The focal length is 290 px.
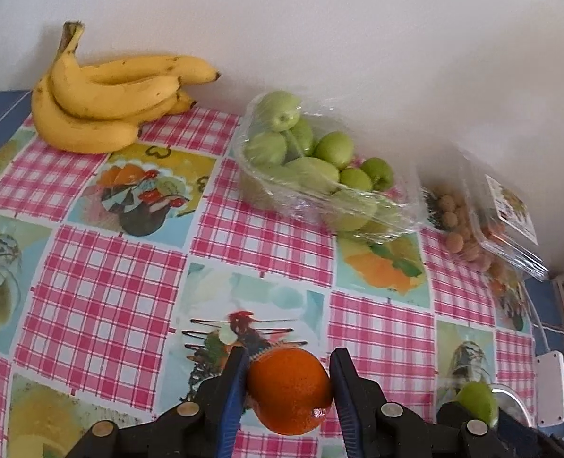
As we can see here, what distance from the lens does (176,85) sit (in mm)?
249

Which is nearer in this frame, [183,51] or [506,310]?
[183,51]

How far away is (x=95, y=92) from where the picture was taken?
0.736 feet

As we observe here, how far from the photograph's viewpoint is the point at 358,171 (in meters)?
0.302

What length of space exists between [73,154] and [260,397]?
0.309 m

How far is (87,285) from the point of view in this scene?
0.616 feet

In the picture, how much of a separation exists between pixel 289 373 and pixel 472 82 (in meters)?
0.369

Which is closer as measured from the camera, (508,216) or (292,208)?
(292,208)

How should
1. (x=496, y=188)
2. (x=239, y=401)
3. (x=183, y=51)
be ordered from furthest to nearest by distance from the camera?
(x=496, y=188)
(x=183, y=51)
(x=239, y=401)

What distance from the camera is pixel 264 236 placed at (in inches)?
10.15

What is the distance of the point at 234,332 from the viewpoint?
0.206 m

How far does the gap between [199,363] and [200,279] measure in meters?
0.066

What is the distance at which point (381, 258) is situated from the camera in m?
0.290

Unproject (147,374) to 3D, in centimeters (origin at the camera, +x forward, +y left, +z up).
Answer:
(16.9, 9.6, -9.8)

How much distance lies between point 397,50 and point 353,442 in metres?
0.346

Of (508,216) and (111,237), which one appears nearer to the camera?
(111,237)

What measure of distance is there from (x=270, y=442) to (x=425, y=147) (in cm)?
38.0

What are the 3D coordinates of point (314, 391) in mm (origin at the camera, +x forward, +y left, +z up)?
(95, -12, -60)

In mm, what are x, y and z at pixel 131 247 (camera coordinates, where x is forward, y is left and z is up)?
(216, 123, -11)

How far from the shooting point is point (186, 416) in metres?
0.069

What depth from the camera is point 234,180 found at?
0.290 m

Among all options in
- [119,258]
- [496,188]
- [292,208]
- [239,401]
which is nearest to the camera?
[239,401]

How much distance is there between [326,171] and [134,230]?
18.3cm
